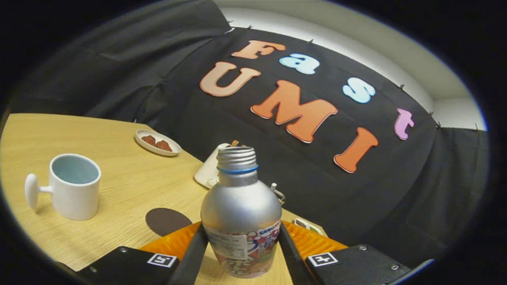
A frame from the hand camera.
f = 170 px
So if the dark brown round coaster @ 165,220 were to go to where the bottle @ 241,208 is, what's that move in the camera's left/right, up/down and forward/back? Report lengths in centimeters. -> right: 13.9, up: 8.7 and back: 17.3
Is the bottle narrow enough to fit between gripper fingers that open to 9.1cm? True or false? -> True
